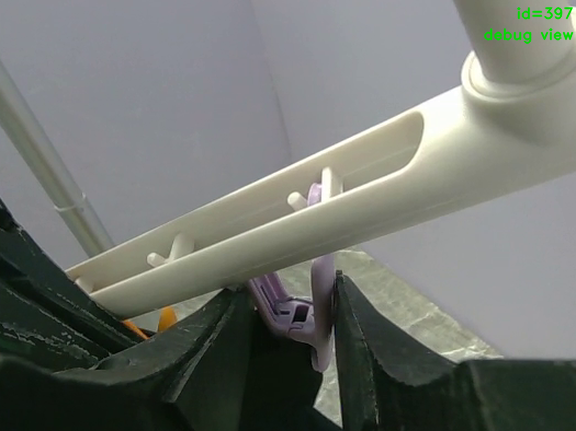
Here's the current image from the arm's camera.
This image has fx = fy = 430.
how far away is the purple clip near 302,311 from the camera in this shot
It's about 0.145 meters away.
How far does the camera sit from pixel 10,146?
0.566 meters or so.
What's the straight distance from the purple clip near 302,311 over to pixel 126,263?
They're about 0.064 meters apart.
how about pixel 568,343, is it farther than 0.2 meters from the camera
Yes.
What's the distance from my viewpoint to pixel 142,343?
The camera is 0.087 meters from pixel 142,343.
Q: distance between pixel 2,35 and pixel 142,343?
roughly 0.576 meters
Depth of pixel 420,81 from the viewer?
Its depth is about 0.454 meters.
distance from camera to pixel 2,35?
I'd say 0.519 meters.
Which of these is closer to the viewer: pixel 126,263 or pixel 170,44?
That would be pixel 126,263.
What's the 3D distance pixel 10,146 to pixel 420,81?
Around 0.510 meters.
